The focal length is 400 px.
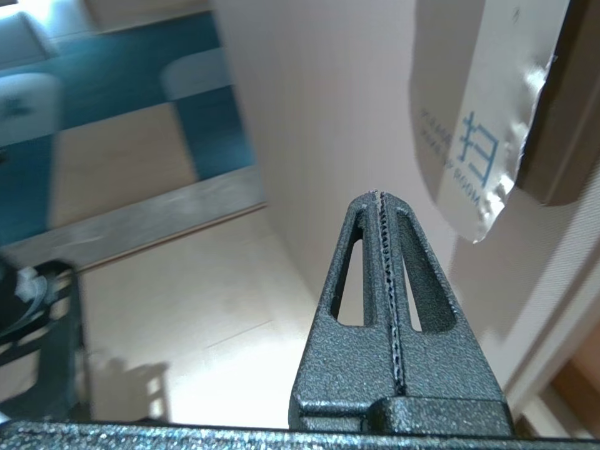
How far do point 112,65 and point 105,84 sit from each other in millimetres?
207

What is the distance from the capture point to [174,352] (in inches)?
45.13

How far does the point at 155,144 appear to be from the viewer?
5.942 ft

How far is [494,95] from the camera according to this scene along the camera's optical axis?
14.7 cm

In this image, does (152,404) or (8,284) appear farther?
(152,404)

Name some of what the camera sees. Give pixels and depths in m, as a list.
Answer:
- sign [475, 137]: 0.167 m

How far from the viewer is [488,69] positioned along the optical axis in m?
0.145

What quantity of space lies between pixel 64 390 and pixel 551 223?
1.764ft

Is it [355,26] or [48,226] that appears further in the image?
[48,226]

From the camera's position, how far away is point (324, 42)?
0.414 meters

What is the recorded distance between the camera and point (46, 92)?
2300 millimetres

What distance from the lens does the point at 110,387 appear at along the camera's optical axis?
44.01 inches

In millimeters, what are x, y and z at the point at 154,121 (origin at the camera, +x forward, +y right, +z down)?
(1937, -669, -480)

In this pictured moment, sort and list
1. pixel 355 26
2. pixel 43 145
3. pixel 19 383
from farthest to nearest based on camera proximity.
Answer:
pixel 43 145 > pixel 19 383 > pixel 355 26

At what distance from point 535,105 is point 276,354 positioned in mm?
1037

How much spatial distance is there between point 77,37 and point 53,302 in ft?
8.705

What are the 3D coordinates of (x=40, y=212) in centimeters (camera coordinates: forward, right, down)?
(163.5, -98.7, -4.6)

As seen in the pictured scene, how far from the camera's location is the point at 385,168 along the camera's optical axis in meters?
0.390
